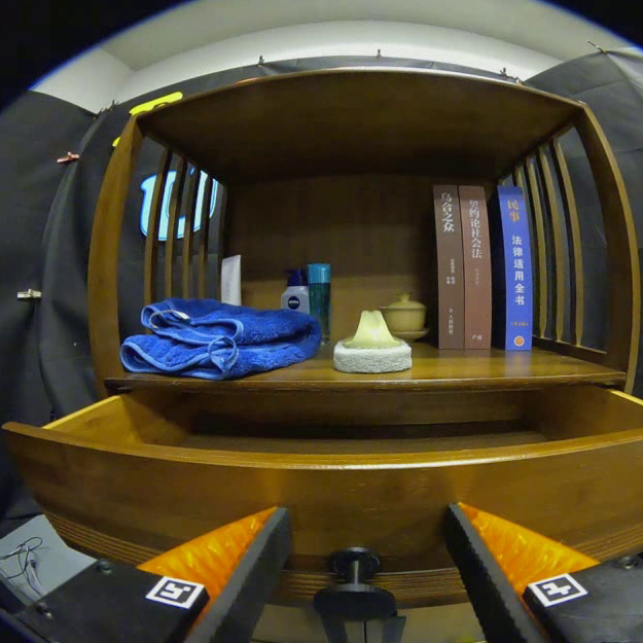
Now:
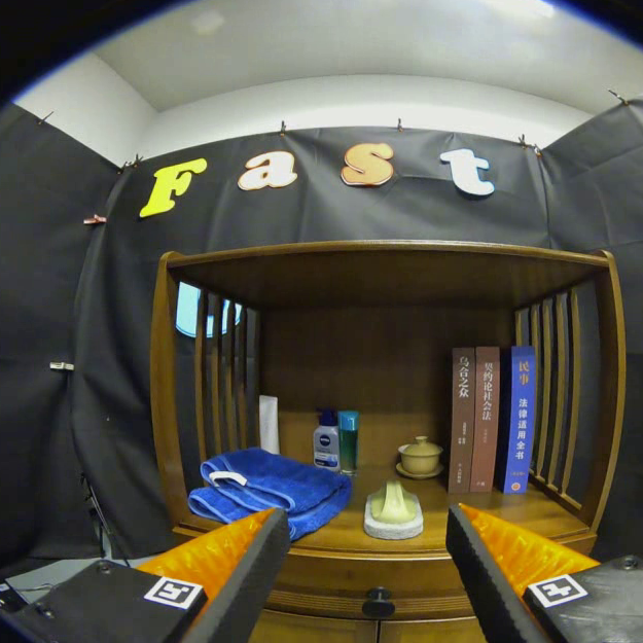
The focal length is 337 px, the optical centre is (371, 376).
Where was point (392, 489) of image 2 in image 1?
[368, 315]
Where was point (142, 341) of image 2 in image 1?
hidden
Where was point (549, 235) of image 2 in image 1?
hidden
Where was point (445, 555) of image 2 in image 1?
[447, 382]
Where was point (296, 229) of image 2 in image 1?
hidden
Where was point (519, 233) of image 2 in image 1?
hidden
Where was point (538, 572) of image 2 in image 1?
on the gripper
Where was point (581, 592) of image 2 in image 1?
on the gripper
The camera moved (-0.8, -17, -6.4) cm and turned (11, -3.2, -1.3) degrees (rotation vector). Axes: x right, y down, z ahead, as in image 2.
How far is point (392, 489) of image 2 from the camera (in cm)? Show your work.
Match in image 1: (368, 315)
Lens distortion: too large to triangulate
Estimated depth ≈ 40.8 cm
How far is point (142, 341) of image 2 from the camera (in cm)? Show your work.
Match in image 1: hidden, so can't triangulate
Estimated depth ≈ 97.5 cm
